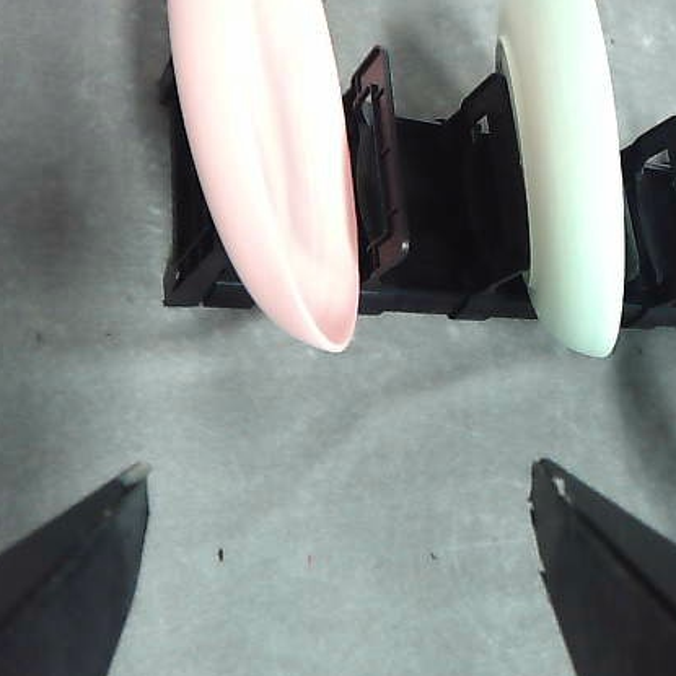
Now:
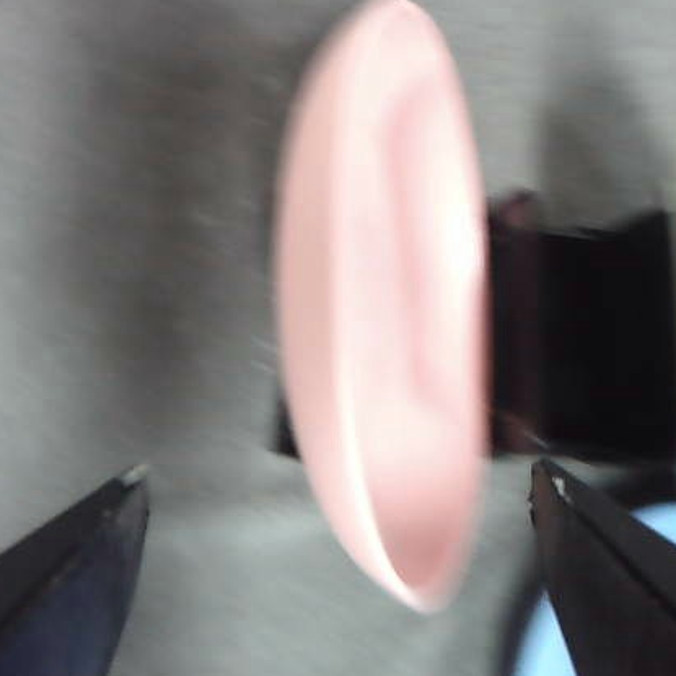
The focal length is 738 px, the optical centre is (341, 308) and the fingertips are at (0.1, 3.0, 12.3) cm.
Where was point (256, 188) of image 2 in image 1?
[131, 70]
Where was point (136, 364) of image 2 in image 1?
[26, 220]
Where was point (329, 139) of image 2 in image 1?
out of view
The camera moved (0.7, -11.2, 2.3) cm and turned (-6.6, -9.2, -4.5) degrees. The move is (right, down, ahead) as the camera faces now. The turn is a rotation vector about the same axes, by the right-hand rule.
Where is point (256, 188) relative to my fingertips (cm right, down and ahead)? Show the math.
Same point in image 1: (131, 70)
Lens distortion: small
With the camera's turn undone = (131, 70) rotated by (6.6, 9.2, 4.5) degrees = (271, -31)
Disparity in y = -31 - 188 = -219 px
Pixels from centre = -31 - 308 = -339 px
Depth = (focal length * move down - pixels from centre * move ahead) / disparity = (738 * (-11.2) - (-339) * 2.3) / (-219) = (-8265.6 - (-779.7)) / (-219) = -7485.9 / (-219) = 34.2 cm
Right of the camera = (x - centre x) * depth / focal length = (256 - 341) * 34.2 / 738 = -3.9 cm
Down from the camera = (y - centre y) * depth / focal length = (188 - 308) * 34.2 / 738 = -5.6 cm
Offset = (right, down, depth) - fingertips = (-3.9, -5.6, 34.2) - (0.1, 3.0, 12.3) = (-4.0, -8.6, 21.9) cm
If I closed now, would that point be between the fingertips? no
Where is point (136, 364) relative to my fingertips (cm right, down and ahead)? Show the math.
Same point in image 1: (26, 220)
Lens distortion: small
With the camera's turn undone = (26, 220) rotated by (6.6, 9.2, 4.5) degrees = (164, 120)
Disparity in y = 120 - 364 = -244 px
Pixels from centre = 120 - 308 = -188 px
Depth = (focal length * move down - pixels from centre * move ahead) / disparity = (738 * (-11.2) - (-188) * 2.3) / (-244) = (-8265.6 - (-432.4)) / (-244) = -7833.2 / (-244) = 32.1 cm
Right of the camera = (x - centre x) * depth / focal length = (136 - 341) * 32.1 / 738 = -8.9 cm
Down from the camera = (y - centre y) * depth / focal length = (364 - 308) * 32.1 / 738 = 2.4 cm
Offset = (right, down, depth) - fingertips = (-8.9, 2.4, 32.1) - (0.1, 3.0, 12.3) = (-9.0, -0.6, 19.8) cm
If I closed now, would that point be between the fingertips? no
